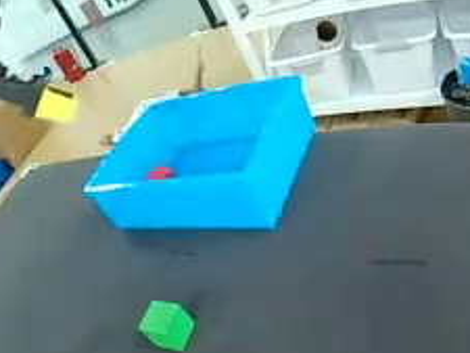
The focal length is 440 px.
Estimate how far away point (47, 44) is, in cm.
394.5
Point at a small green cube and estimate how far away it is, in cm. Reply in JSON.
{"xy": [166, 322], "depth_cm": 34.8}
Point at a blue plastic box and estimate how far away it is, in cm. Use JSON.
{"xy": [230, 145], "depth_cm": 54.4}
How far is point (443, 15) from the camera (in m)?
1.382
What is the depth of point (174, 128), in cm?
57.0
